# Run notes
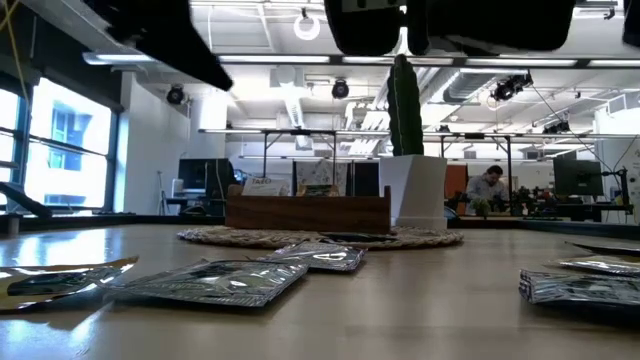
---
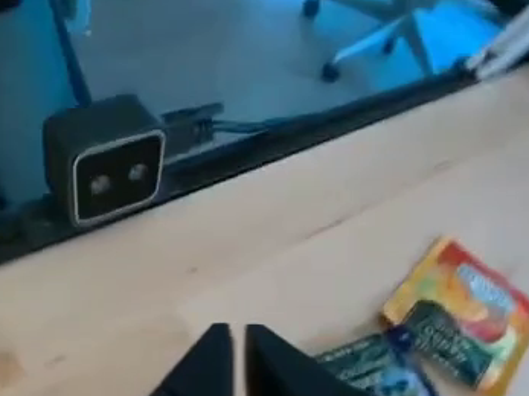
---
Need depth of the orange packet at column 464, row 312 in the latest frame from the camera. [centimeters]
24.9
